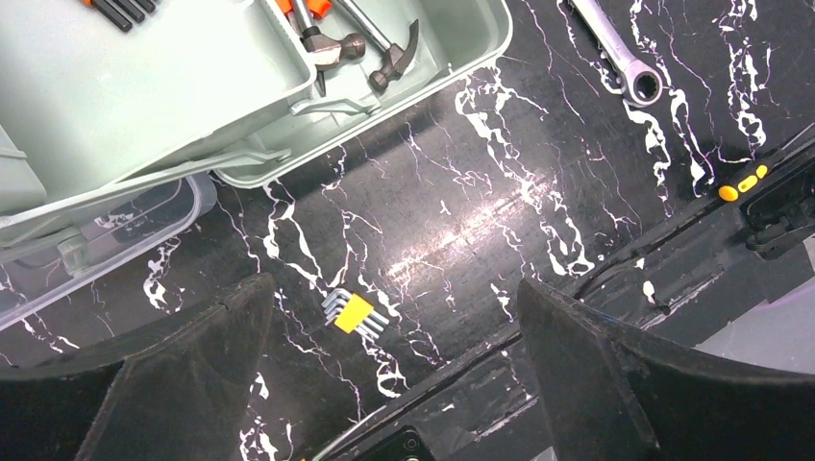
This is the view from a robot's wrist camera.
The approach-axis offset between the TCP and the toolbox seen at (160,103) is 4.7 inches.
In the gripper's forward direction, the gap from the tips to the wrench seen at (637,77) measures 11.2 inches.
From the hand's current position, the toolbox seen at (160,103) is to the left.
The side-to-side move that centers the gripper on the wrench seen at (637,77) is 9.0 inches right.
